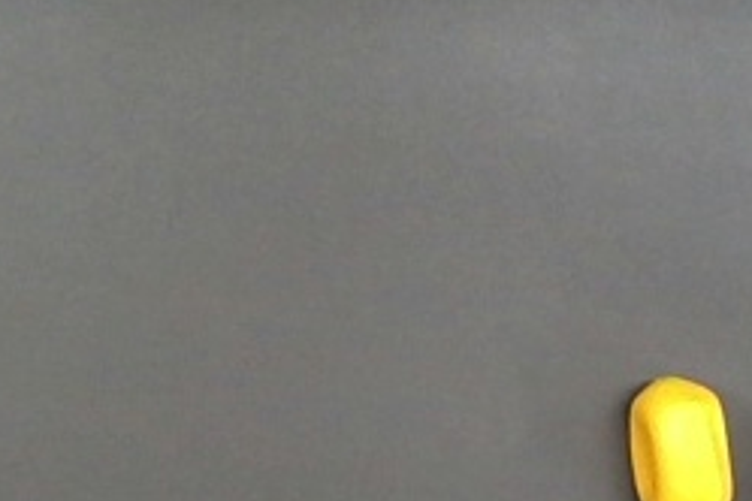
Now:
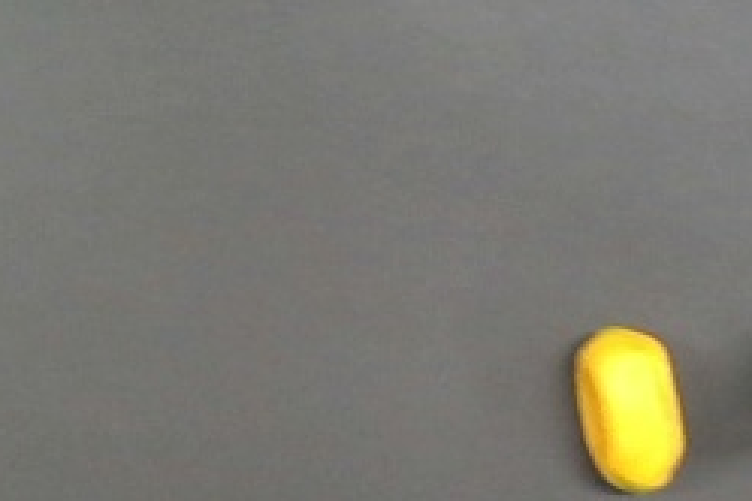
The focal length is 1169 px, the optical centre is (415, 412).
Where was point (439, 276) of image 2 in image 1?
[500, 318]
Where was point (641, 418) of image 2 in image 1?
[693, 466]
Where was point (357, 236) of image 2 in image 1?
[422, 276]
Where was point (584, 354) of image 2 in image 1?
[640, 401]
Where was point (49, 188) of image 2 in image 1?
[122, 214]
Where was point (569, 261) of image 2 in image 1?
[628, 309]
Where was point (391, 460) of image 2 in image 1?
[442, 496]
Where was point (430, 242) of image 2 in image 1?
[493, 285]
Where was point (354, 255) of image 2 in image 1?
[418, 293]
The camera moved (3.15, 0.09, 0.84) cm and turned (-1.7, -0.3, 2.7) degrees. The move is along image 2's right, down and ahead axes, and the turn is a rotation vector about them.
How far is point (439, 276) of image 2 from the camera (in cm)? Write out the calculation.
Same point in image 1: (500, 318)
Lens distortion: small
Without the rotation = (500, 318) rotated by (1.7, 0.3, -2.7) degrees = (501, 279)
Shift in x = 501 - 439 = 62 px
Pixels from centre = 501 - 415 = 86 px
Depth = (focal length * move right - pixels from centre * move ahead) / shift = (1169 * 3.15 - 86 * 0.84) / 62 = (3682.35 - 72.24) / 62 = 3610.11 / 62 = 58.2 cm
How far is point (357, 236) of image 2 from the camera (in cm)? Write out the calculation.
Same point in image 1: (422, 276)
Lens distortion: small
Without the rotation = (422, 276) rotated by (1.7, 0.3, -2.7) degrees = (421, 240)
Shift in x = 421 - 357 = 64 px
Pixels from centre = 421 - 415 = 6 px
Depth = (focal length * move right - pixels from centre * move ahead) / shift = (1169 * 3.15 - 6 * 0.84) / 64 = (3682.35 - 5.04) / 64 = 3677.31 / 64 = 57.5 cm
